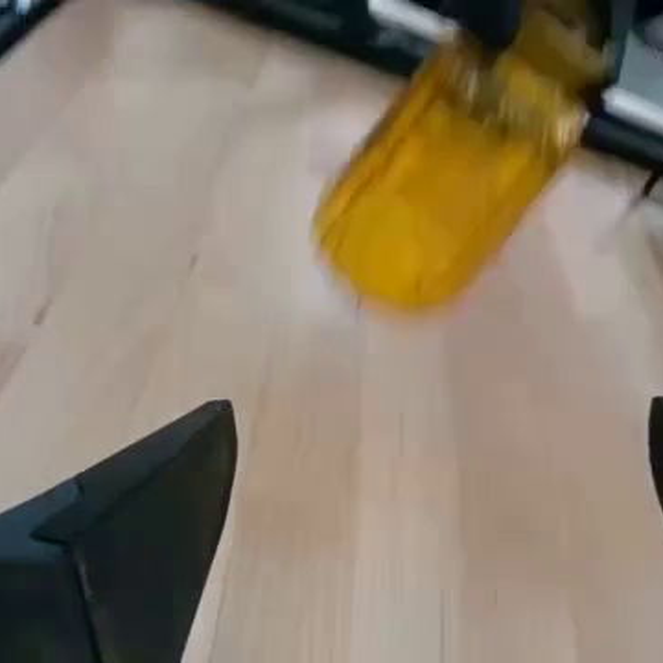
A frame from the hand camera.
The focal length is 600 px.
In gripper coordinates, the offset from the fingertips to the yellow vase is 0.02 metres right, 0.05 metres up and 0.10 metres forward.
